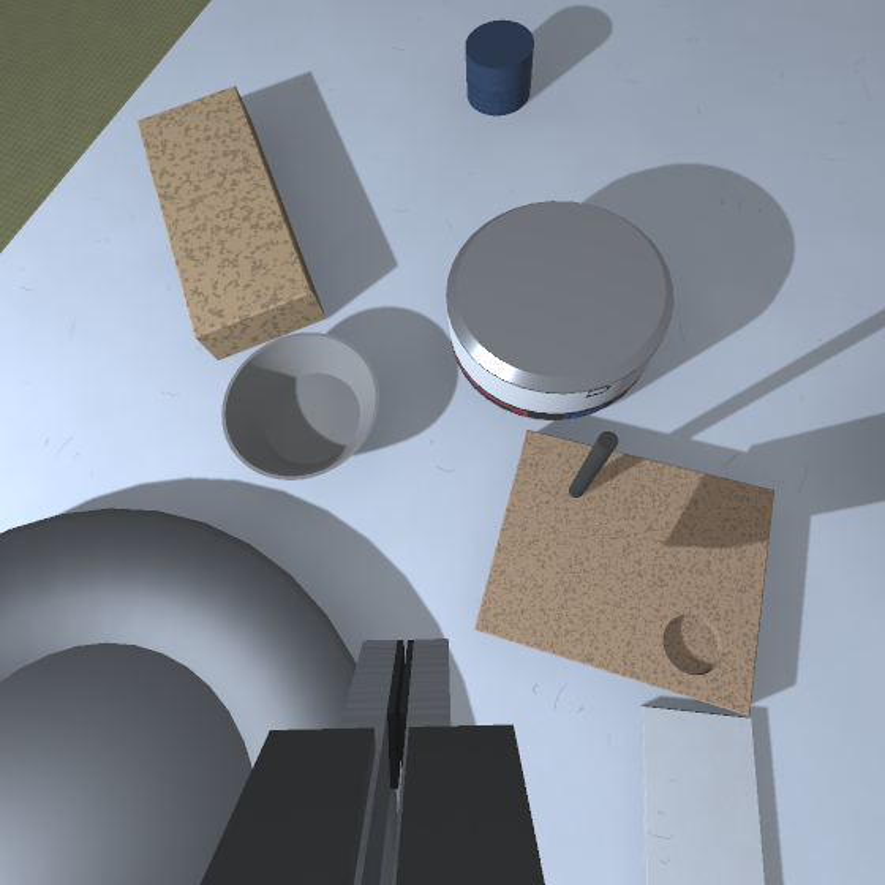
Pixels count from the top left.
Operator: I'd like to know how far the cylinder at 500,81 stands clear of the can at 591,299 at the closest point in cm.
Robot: 9
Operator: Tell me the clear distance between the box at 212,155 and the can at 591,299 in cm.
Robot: 6
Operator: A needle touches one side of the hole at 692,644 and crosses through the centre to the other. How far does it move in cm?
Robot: 2
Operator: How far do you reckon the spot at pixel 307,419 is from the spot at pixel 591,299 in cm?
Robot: 12
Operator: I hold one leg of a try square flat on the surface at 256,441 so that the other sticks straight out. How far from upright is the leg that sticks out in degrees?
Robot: 56
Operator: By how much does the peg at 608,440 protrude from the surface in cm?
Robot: 6
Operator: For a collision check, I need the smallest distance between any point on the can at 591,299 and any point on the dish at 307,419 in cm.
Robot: 3
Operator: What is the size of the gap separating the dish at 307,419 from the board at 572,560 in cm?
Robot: 6
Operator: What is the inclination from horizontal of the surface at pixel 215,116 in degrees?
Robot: 0
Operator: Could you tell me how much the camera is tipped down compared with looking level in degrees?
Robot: 70
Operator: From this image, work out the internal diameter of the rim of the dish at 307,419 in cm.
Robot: 6
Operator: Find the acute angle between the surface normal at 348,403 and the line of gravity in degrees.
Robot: 1
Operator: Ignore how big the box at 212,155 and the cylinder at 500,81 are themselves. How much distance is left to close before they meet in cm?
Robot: 11
